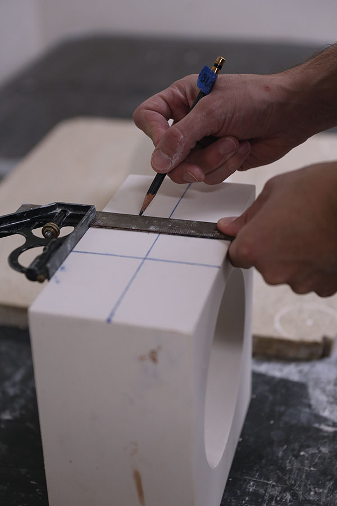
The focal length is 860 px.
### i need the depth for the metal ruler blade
approximately 70cm

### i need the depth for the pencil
approximately 76cm

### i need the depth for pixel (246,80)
approximately 77cm

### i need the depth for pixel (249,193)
approximately 76cm

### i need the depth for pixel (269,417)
approximately 85cm

